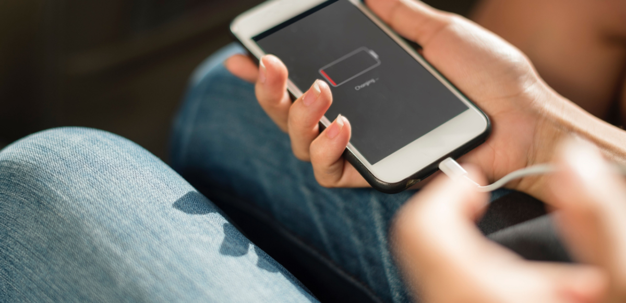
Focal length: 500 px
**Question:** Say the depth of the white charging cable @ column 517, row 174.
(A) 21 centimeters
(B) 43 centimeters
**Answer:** (A)

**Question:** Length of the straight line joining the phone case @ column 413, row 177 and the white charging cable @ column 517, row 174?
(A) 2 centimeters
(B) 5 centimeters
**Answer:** (B)

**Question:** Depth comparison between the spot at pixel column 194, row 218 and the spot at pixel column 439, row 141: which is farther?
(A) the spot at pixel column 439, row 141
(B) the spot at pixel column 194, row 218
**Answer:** (A)

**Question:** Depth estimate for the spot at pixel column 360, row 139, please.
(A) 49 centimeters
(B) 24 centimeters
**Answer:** (B)

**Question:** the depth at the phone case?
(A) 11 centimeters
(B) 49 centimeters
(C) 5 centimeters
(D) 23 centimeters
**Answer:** (D)

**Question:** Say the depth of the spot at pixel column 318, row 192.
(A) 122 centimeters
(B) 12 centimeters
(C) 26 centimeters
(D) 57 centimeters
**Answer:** (C)

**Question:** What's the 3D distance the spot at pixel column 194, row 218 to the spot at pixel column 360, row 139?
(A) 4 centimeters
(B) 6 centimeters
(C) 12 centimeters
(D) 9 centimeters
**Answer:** (D)

